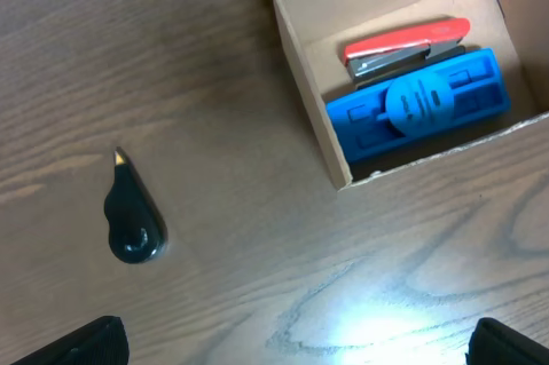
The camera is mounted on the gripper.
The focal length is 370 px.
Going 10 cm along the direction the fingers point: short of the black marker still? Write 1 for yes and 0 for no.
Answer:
1
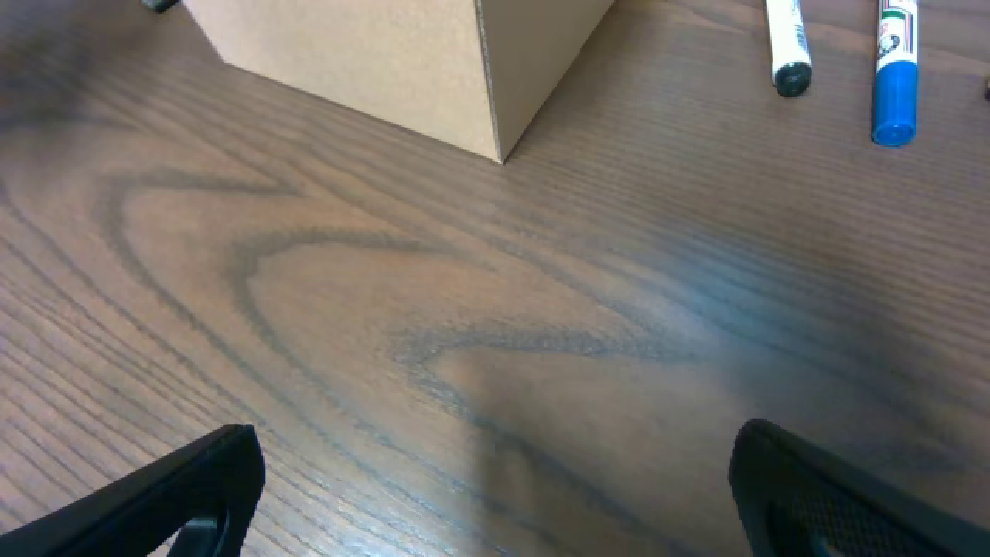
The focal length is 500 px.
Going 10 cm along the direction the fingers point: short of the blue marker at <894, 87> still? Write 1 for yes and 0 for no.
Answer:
1
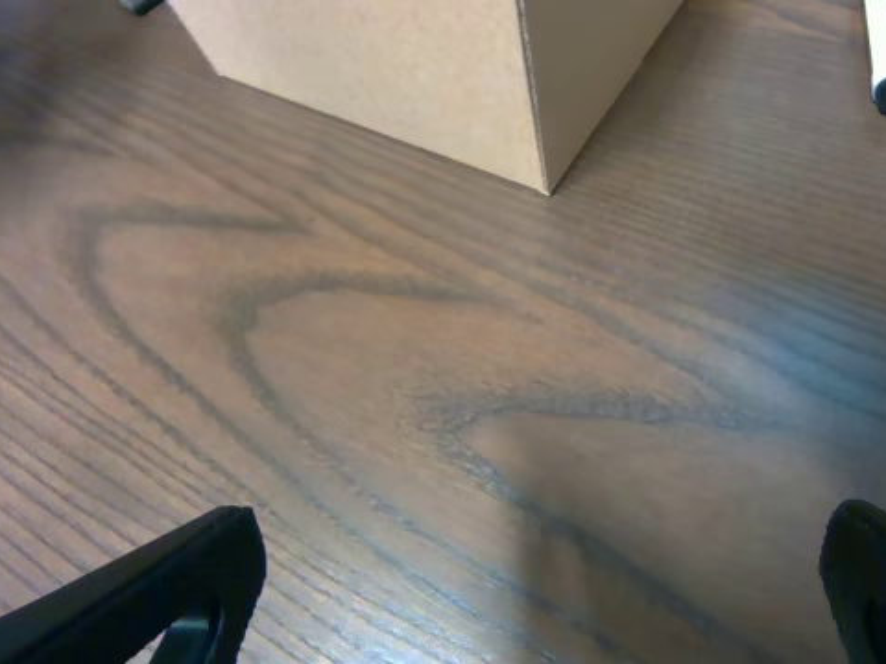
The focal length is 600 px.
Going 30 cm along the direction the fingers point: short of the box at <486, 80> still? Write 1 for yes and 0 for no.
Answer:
0
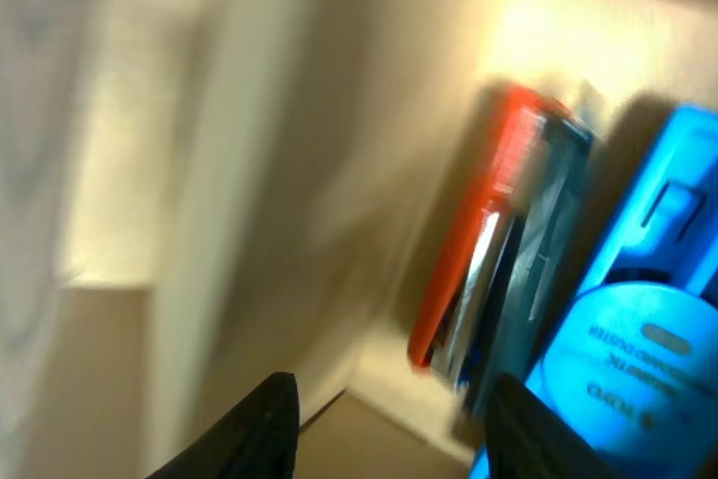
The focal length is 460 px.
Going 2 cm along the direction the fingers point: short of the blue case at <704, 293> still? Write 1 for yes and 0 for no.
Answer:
1
